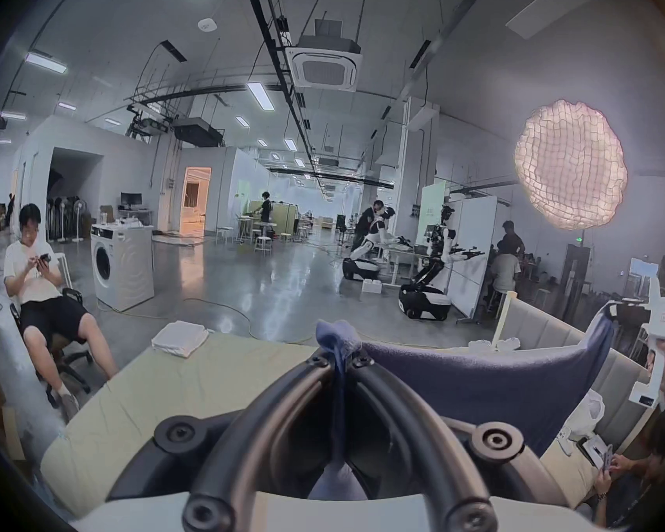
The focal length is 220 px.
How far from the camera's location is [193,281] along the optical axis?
2954 millimetres

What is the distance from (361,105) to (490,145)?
4746mm

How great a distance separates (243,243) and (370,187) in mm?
4397

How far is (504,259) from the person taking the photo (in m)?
2.897

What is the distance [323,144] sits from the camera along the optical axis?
722.1 centimetres

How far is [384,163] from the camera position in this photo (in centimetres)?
684.0

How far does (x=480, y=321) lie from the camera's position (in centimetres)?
269.8

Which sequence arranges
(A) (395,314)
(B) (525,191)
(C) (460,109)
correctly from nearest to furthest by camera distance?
(B) (525,191)
(A) (395,314)
(C) (460,109)

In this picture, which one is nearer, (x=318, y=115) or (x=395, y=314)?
(x=395, y=314)

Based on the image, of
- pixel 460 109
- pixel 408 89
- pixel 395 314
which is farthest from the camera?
pixel 460 109

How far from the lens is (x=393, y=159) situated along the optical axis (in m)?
6.568

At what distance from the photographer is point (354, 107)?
606.0 cm

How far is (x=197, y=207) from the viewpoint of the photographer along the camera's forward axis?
625.5cm

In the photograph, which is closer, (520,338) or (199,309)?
(520,338)

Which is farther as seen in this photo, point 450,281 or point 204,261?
point 204,261

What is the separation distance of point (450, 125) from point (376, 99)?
8.595 ft

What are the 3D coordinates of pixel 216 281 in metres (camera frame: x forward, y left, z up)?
(3.128, 1.787, -0.257)

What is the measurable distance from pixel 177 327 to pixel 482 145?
29.267ft

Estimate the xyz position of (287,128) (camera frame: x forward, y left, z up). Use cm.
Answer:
(622.6, 152.2, 445.7)

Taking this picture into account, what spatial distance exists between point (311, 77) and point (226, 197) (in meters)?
4.723

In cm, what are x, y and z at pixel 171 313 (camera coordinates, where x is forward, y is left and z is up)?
(191.8, 169.0, -51.7)

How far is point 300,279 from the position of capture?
12.938 feet

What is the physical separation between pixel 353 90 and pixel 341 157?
184.13 inches
